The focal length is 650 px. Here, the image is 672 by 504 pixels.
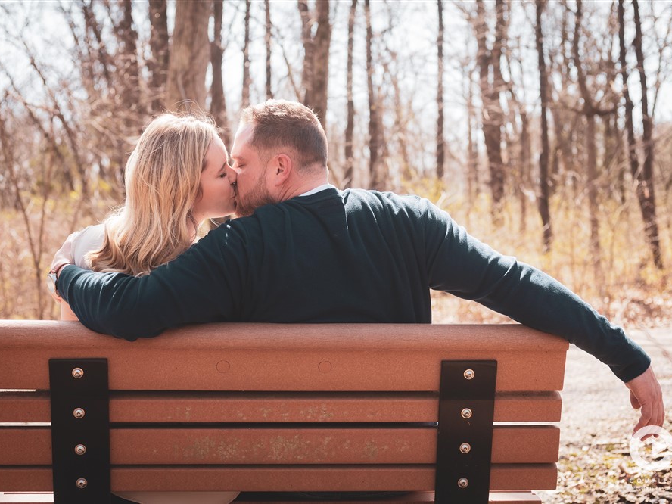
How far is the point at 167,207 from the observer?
7.43 feet

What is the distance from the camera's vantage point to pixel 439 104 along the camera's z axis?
56.6ft

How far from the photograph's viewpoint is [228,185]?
240 centimetres

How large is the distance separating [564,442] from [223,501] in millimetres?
2989

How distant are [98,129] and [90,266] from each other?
242 inches

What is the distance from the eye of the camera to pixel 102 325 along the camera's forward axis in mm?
1729

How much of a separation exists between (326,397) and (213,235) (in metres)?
0.56

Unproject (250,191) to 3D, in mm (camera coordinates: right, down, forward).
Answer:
(-305, -214, 2316)

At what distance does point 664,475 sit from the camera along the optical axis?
3210 mm

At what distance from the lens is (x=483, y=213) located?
32.0 feet

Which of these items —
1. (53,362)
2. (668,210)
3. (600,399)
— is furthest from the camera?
(668,210)

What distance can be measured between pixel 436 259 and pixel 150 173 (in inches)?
40.4

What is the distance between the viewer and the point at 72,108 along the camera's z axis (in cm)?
857

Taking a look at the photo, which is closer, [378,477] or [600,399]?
[378,477]

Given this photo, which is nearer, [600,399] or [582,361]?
[600,399]

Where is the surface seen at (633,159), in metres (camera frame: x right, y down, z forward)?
(5.53, -1.72, 12.29)

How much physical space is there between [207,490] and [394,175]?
39.3 ft

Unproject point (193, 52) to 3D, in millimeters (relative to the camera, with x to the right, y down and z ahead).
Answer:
(-1367, -1911, 6239)

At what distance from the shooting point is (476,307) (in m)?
8.32

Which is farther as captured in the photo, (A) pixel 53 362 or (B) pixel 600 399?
(B) pixel 600 399

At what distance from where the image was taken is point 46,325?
1.75m

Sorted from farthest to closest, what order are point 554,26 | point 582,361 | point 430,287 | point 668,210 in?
point 554,26 → point 668,210 → point 582,361 → point 430,287

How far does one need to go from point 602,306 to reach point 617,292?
68 cm
